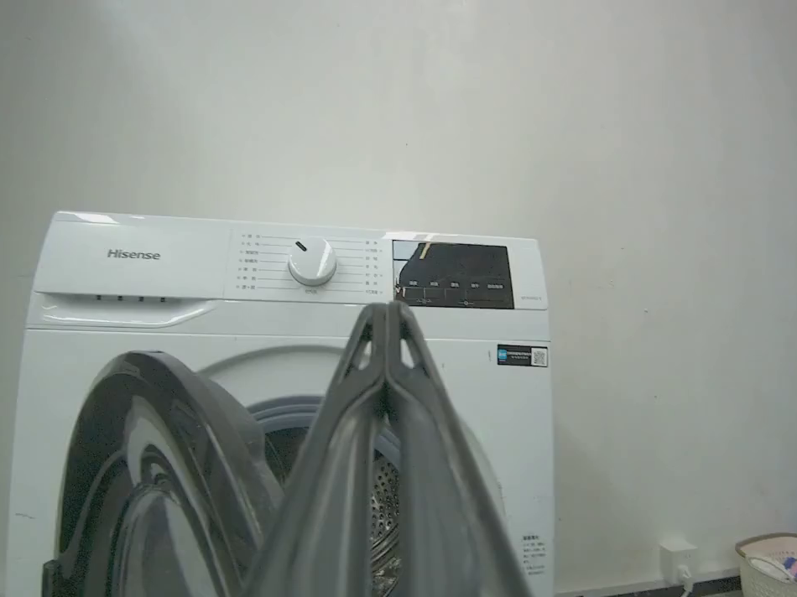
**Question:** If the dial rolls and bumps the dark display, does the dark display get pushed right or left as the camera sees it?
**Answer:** right

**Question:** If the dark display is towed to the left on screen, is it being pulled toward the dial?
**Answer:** yes

